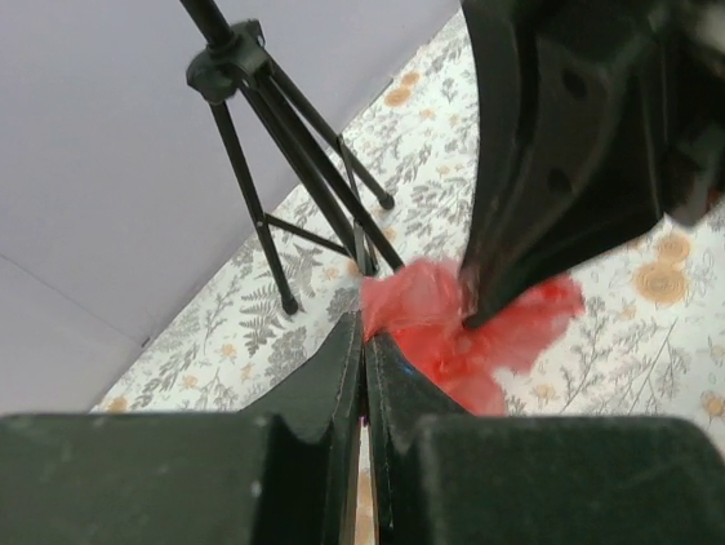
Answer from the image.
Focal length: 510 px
Can you tell if the spot at (565,366) is closer to the camera than the spot at (652,169)? Return a boolean. -> false
Can you tell if the spot at (19,29) is closer to the camera than the spot at (639,147)? Return a boolean. -> false
Can you tell if the spot at (58,53) is closer to the camera than the spot at (474,213)? Return a boolean. -> false
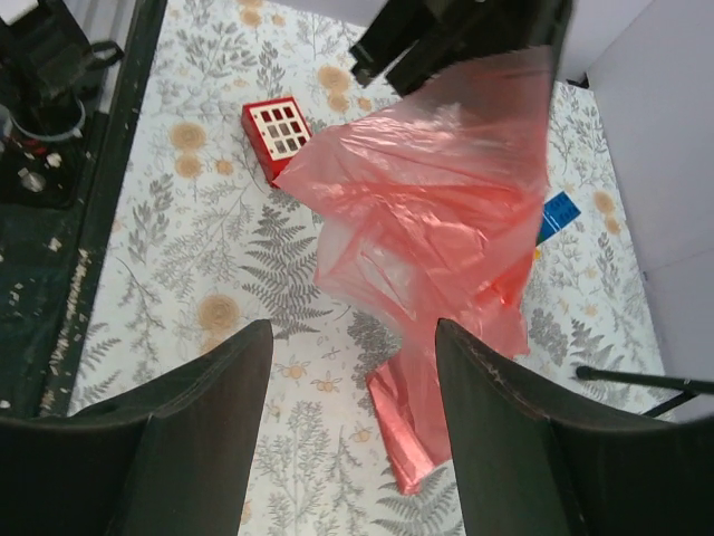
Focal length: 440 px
Can you tell if the spot at (587,96) is closer to the camera than the spot at (227,493)? Return a boolean. -> false
Can you tell if the spot at (118,348) is closer to the camera than the spot at (186,106)? Return a boolean. -> true
Can you tell if the spot at (546,491) is closer to the camera than the spot at (200,220)? Return a boolean. -> true
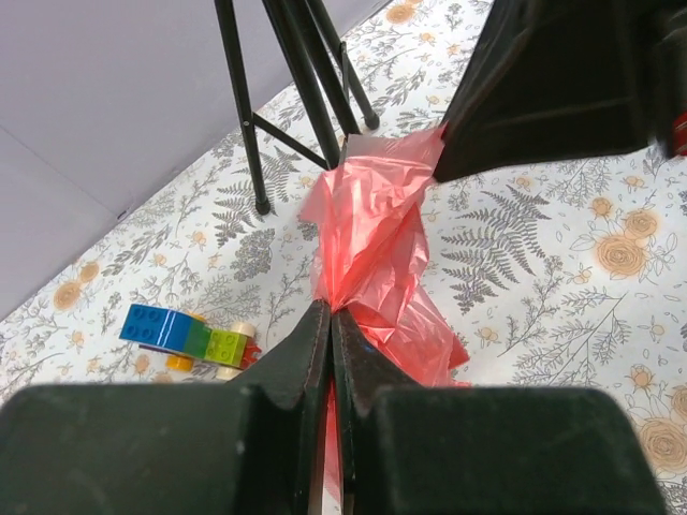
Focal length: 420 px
Can you tell if the spot at (492,251) is closer to the camera than the spot at (123,208)? Return a boolean. -> true
Can you tell if the spot at (111,150) is closer to the camera than the spot at (619,175)? Return a boolean. -> false
